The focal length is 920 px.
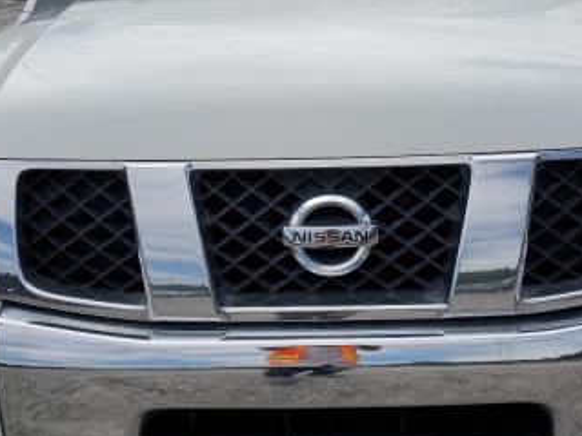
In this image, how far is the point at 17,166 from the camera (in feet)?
5.56

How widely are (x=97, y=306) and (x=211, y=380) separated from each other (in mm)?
254

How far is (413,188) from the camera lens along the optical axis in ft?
5.37

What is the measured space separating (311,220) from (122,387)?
1.44 ft

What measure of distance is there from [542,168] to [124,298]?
0.79 meters

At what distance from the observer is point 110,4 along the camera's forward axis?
249cm

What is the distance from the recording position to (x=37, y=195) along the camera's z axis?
1.71 m

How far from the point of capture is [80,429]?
1.66 metres

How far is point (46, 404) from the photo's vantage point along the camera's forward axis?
65.0 inches

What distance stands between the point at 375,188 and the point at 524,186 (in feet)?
0.85

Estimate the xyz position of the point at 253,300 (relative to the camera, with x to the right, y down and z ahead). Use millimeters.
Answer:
(-66, 147, 1660)

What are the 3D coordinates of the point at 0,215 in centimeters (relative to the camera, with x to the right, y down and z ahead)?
(-53, -1, 170)

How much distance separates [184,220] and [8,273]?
13.9 inches

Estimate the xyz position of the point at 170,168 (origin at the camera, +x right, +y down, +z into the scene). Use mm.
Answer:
(-214, -89, 1632)

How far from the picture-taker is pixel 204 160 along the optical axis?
163 centimetres

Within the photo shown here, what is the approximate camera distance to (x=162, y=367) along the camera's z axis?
161 centimetres

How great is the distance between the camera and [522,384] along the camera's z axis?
5.27 ft

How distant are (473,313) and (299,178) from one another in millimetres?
390
